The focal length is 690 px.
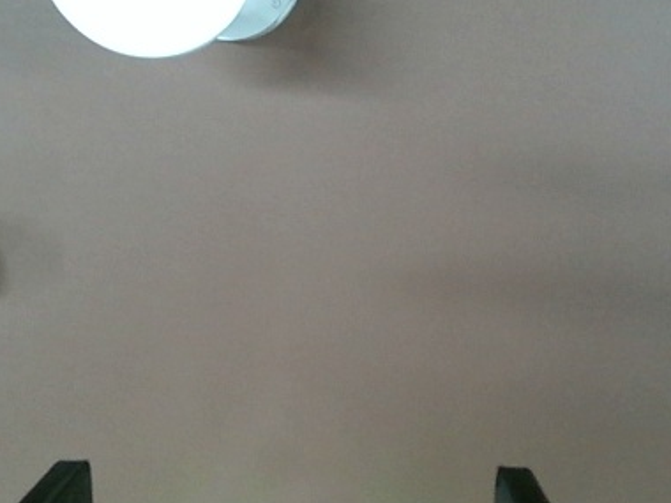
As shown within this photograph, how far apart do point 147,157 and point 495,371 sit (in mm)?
388

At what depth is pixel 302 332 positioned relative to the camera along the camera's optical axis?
0.668 metres

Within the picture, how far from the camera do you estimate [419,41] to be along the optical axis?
58.6cm

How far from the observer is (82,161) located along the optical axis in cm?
63.3

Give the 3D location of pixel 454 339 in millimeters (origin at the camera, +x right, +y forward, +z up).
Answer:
(115, 660, -85)

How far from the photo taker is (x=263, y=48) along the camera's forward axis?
23.41 inches

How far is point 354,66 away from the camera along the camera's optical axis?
595 mm

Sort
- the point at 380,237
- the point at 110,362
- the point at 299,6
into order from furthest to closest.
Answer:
the point at 110,362 → the point at 380,237 → the point at 299,6

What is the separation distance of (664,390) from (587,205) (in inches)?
8.10

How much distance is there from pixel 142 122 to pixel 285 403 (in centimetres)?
30.6

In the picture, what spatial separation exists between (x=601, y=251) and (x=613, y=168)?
0.077 meters

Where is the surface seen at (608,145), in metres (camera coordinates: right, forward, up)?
(0.241, 0.601, 0.093)

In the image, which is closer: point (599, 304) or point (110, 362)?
point (599, 304)

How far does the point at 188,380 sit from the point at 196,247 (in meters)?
0.140

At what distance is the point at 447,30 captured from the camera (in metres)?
0.582

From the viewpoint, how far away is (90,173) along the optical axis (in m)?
0.636

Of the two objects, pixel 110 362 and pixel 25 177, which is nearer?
pixel 25 177

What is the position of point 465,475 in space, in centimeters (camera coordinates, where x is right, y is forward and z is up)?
(13.3, 70.2, -23.0)

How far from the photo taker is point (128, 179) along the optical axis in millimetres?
636

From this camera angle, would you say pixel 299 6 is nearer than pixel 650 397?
Yes

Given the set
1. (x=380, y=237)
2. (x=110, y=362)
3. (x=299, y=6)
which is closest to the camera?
(x=299, y=6)

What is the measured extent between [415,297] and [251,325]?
0.162 m

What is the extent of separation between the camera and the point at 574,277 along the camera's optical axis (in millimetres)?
636
